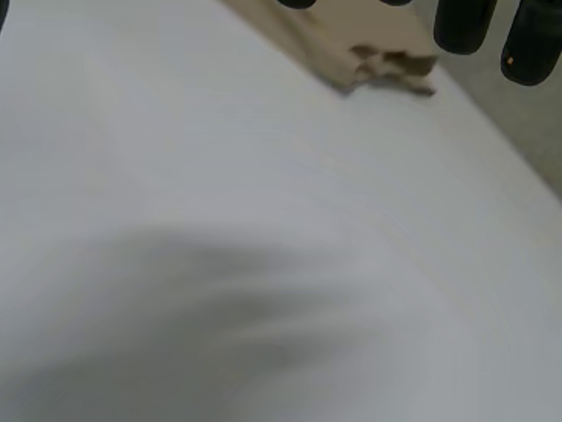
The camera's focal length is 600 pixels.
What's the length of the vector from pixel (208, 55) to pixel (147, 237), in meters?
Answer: From pixel (208, 55) to pixel (147, 237) it is 0.187 m.
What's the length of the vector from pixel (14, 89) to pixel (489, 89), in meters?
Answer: From pixel (14, 89) to pixel (489, 89) it is 0.596 m.
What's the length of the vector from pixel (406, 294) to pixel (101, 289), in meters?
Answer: From pixel (406, 294) to pixel (101, 289) it is 0.178 m.
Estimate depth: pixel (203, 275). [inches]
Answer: Pixel (203, 275) lies at roughly 10.0 in from the camera.
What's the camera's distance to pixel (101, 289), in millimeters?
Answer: Pixel (101, 289) sits 219 mm from the camera.
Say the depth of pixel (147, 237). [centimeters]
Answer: From where the picture was taken, pixel (147, 237) is about 25.1 cm away.
